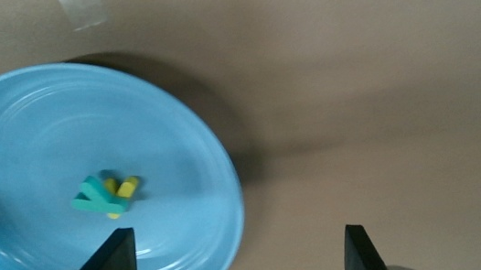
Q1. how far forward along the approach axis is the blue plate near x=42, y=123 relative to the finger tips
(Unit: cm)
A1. 6.9 cm.

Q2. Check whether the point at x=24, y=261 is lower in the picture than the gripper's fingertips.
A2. Yes.

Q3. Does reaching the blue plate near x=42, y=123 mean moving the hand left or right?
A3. Left.

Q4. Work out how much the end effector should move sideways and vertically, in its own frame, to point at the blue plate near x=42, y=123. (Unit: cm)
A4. Left by 13.5 cm, then up by 4.1 cm.

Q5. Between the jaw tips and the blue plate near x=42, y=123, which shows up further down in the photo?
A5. The jaw tips.

